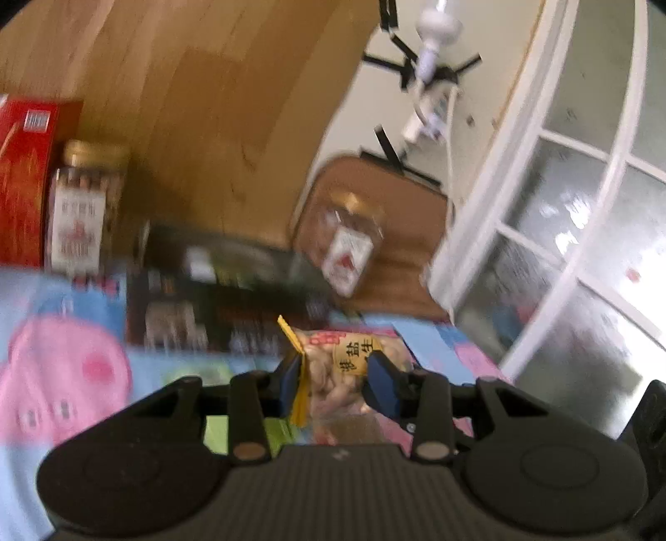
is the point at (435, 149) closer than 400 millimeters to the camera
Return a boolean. false
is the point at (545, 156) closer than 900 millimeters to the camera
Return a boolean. true
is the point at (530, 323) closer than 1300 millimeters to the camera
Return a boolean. true
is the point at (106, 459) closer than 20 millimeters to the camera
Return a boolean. false
